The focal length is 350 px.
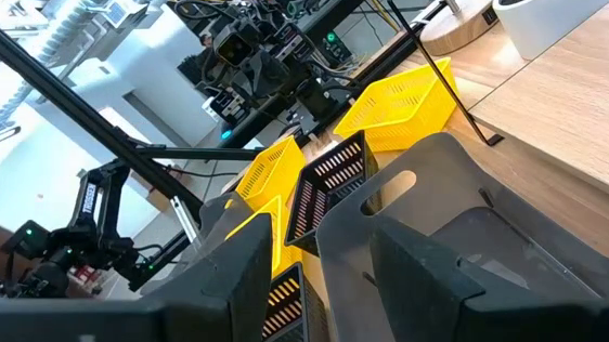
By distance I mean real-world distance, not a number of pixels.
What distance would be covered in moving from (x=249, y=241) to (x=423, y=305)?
0.040 m

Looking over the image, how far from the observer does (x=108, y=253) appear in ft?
2.691

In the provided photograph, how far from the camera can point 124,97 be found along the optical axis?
4.014 m

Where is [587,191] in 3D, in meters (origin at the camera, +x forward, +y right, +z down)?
(0.261, 0.207, 0.015)

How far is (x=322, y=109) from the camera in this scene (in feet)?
2.408

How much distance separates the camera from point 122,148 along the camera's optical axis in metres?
0.706

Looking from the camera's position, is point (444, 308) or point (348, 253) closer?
point (444, 308)

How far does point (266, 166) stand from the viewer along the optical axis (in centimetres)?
72.8

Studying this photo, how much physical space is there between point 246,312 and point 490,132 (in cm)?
37.6

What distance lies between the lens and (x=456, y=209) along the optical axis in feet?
1.071

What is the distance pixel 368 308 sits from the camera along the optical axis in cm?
32.0

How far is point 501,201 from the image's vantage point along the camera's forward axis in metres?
0.288

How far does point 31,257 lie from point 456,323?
936mm

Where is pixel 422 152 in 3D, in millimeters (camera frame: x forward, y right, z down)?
(302, 100, -16)

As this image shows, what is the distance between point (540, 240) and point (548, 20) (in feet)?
0.811

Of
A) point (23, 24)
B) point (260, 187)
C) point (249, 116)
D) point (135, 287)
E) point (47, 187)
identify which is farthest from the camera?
point (47, 187)

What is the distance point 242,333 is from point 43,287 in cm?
80.1

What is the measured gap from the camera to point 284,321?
1.232 feet

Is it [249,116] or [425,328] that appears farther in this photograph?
[249,116]

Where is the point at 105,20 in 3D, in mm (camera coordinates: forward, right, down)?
(3631, -2127, -1618)

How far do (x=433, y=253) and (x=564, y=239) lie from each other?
0.204 meters

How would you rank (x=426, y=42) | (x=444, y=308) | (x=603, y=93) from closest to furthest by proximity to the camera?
(x=444, y=308), (x=603, y=93), (x=426, y=42)

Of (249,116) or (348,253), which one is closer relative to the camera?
(348,253)
